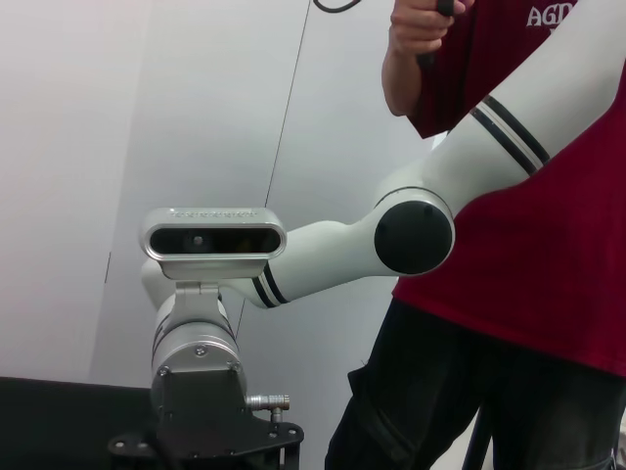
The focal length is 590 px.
Input: The point at 504,405 is how far from the camera in cm? Digits only.
Output: 85.0
Input: Depth of the point at 72,95 from the viewer in cm? Digits only.
Output: 68.7
Input: Which one is closer up, the point at 222,152 or the point at 560,109?
Output: point at 560,109
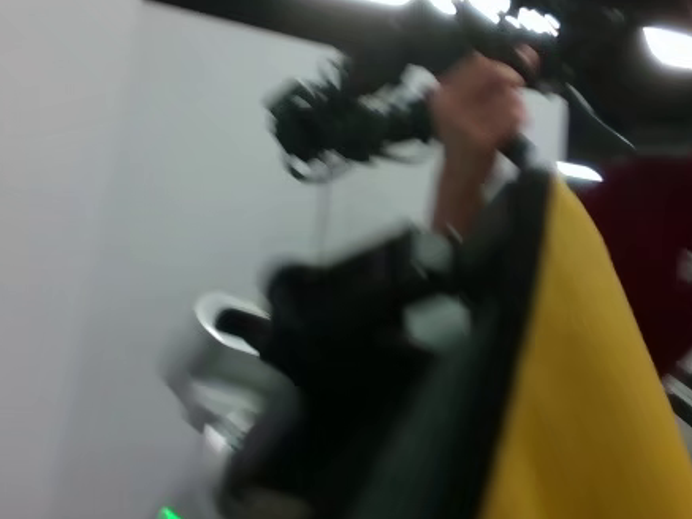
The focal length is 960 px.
Input: The point at 114,3 is how far from the camera in cm? Digits only.
Output: 72.1
Input: Depth of the point at 51,301 from the viewer in cm? Digits only.
Output: 66.4
Input: Which one is closer up, the point at 163,65 or the point at 51,280?
Output: point at 51,280
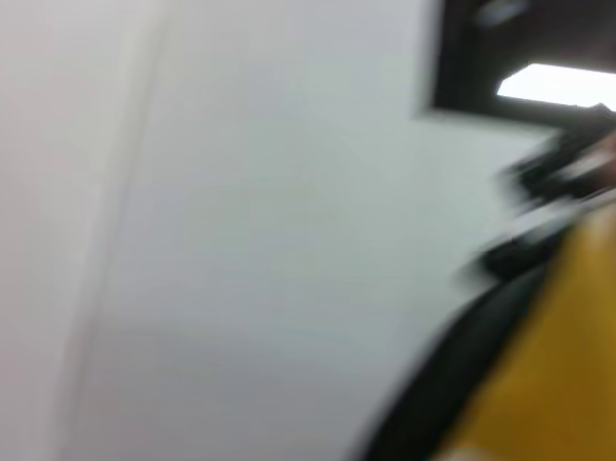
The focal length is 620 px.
Input: The point at 211,228 is how far from the camera in cm? Digits only.
Output: 79.3
Input: Depth of the point at 129,381 from the viewer in cm? Digits only.
Output: 74.2
Input: Which one is closer up, the point at 75,377 or the point at 338,103?
Output: point at 75,377
